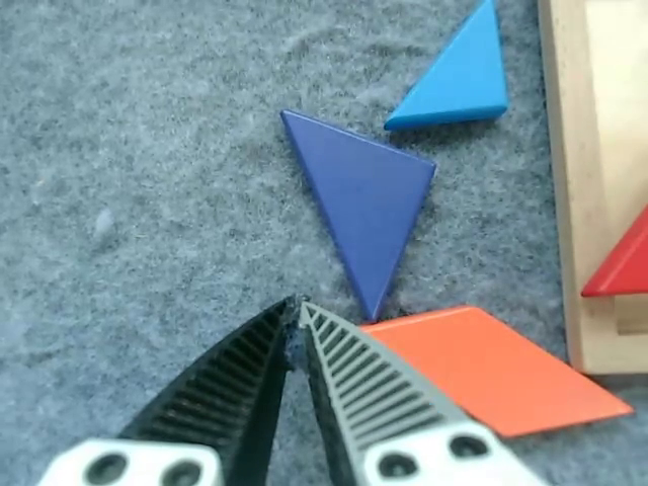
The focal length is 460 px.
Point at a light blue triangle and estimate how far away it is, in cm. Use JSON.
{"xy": [461, 76], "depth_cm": 12.7}
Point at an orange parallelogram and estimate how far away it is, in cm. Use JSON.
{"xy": [486, 366], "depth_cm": 12.0}
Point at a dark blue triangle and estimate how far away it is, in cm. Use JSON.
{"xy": [365, 203], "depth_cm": 12.6}
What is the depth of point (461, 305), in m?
0.131
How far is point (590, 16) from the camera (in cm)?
13.1
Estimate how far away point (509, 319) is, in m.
0.130
